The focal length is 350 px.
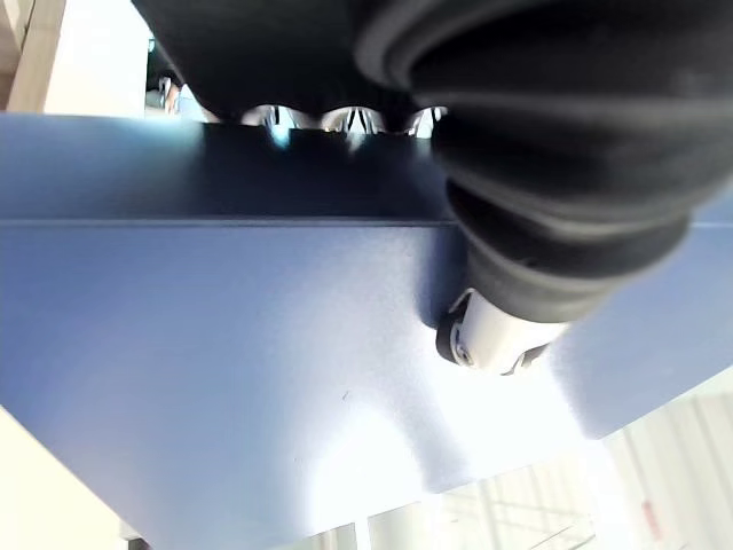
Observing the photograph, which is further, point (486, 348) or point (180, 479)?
point (180, 479)

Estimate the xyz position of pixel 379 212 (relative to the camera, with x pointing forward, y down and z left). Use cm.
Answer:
(7.0, -1.5, -0.1)

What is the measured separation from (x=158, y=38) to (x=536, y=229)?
0.072 metres

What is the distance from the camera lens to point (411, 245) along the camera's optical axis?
0.073 metres

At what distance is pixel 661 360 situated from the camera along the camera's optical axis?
6.12 inches

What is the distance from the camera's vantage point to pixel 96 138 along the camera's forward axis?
7.6 centimetres

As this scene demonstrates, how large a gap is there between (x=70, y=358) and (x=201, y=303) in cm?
3.2

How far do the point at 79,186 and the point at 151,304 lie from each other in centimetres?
2.5

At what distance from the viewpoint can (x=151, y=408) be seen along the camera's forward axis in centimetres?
9.4

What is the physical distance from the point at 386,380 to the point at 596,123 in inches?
3.41

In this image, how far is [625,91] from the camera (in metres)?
0.040

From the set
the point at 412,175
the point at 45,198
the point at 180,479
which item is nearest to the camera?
the point at 45,198

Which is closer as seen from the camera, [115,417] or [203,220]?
[203,220]

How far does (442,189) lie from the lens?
0.261ft

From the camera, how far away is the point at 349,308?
0.083 meters

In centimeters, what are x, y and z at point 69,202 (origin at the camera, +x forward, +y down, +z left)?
(6.1, -1.4, 5.4)

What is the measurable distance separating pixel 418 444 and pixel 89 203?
14.8cm

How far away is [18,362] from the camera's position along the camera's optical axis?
7.4 centimetres

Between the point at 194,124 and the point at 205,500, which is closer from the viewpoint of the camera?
the point at 194,124

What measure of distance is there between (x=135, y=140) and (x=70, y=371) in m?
0.054

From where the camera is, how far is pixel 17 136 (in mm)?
71

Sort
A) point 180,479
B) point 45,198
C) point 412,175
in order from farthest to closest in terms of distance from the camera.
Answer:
point 180,479 → point 412,175 → point 45,198

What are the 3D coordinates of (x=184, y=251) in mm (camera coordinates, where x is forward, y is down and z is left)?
(66, -6, 36)
